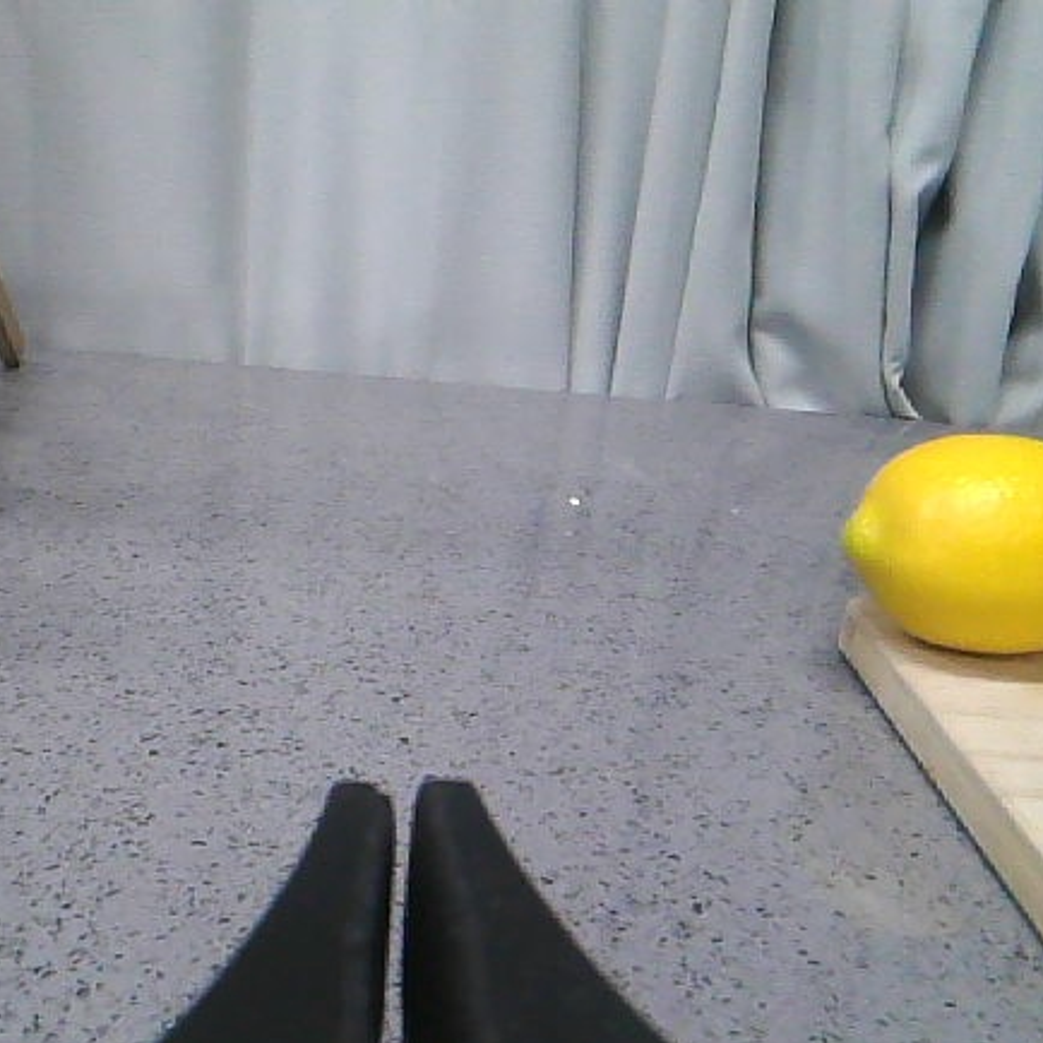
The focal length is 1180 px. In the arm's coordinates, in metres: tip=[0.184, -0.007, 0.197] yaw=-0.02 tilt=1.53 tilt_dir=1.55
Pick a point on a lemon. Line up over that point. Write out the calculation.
Lemon: pixel (1005, 544)
Spot straight below the gripper: below the image
Error right in the image: about 0.171 m
Error up in the image: about 0.202 m
Image right, in the arm's axes = (cos(yaw), sin(yaw)) = (cos(-0.02), sin(-0.02)) = (1.000, -0.020)
Image up, in the arm's axes = (-sin(yaw), cos(yaw)) = (0.020, 1.000)
Move = error right * image right + error up * image up = 0.171 * (1.000, -0.020) + 0.202 * (0.020, 1.000) = (0.175, 0.199) m
New position = tip + move = (0.184, -0.007) + (0.175, 0.199) = (0.359, 0.192) m
Distance to move = sqrt(0.175^2 + 0.199^2) = 0.265 m
Lined up before moving (within 0.02 m)? 0.265 >= 0.02, so no
